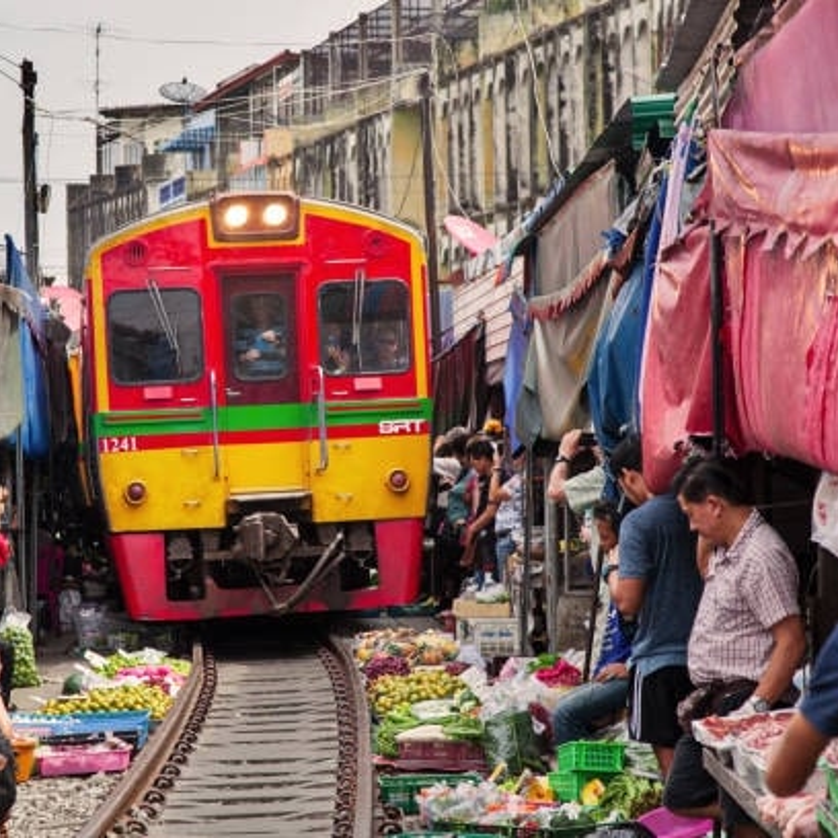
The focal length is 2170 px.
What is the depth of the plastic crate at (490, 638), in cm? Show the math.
Edges: (461, 638), (519, 638)
True size ≈ 39.9 cm
Size in pixels = 519 − 461 = 58 px
Distance from the camera = focal length × true size ÷ size in pixels = 2170 × 39.9 ÷ 58 = 1492.8 cm
